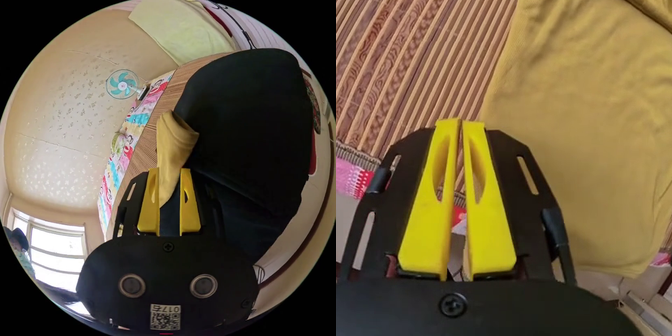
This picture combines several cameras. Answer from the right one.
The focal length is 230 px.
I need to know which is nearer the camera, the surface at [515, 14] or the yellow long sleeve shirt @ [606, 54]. Pretty sure it's the surface at [515, 14].
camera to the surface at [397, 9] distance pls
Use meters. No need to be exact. The depth is 0.20 m.
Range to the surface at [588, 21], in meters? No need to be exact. Around 0.28 m.
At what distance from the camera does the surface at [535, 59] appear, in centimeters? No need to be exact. Looks like 26 cm.
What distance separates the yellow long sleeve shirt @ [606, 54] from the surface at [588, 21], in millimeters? The distance is about 56 mm.
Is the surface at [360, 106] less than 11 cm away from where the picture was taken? Nope.
